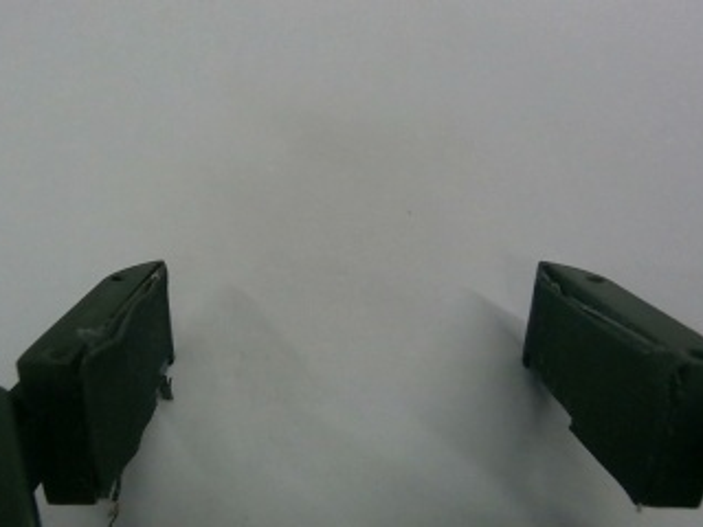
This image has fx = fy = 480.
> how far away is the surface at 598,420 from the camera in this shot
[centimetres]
It's 7.1 cm away.
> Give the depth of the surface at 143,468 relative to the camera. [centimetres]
It's about 8.9 cm away.
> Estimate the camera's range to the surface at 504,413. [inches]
Close to 4.0 in.
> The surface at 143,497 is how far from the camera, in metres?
I'd say 0.086 m.
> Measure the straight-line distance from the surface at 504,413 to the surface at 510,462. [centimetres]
~0.9 cm
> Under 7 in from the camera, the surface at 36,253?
Yes.
